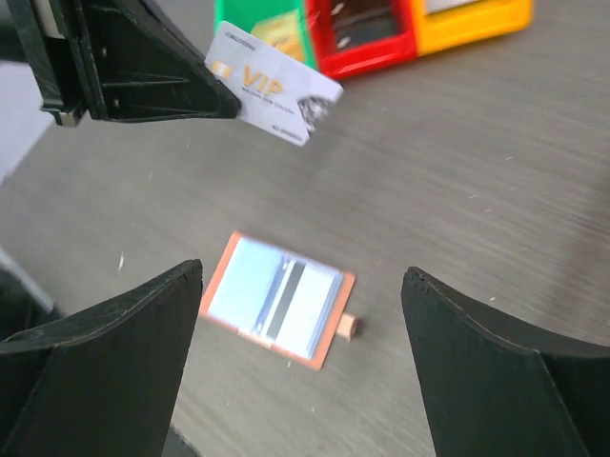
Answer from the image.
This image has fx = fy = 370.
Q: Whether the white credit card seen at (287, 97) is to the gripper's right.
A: nope
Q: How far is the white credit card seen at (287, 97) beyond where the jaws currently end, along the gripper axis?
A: Approximately 14.0 cm.
